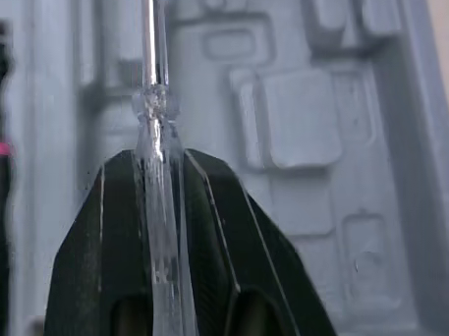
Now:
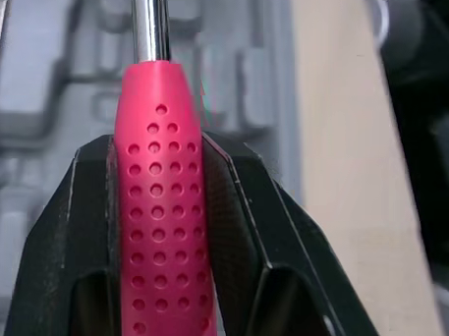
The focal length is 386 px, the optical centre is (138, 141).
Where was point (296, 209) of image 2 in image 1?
on the gripper
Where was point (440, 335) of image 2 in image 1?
out of view
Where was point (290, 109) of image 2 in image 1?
[416, 12]
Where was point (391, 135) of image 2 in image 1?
out of view
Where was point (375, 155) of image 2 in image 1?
out of view
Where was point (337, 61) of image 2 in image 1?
out of view
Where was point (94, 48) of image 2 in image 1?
out of view
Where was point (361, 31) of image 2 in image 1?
out of view
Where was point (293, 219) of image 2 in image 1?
on the gripper
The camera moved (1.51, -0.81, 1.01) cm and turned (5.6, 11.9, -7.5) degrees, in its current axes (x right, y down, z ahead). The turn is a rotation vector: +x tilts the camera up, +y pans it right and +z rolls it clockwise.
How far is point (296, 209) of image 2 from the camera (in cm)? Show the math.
Same point in image 1: it moves with the camera, so can't triangulate
Estimated depth ≈ 6.4 cm
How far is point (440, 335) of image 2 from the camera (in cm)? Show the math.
Same point in image 1: out of view, so can't triangulate
Estimated depth ≈ 14.2 cm
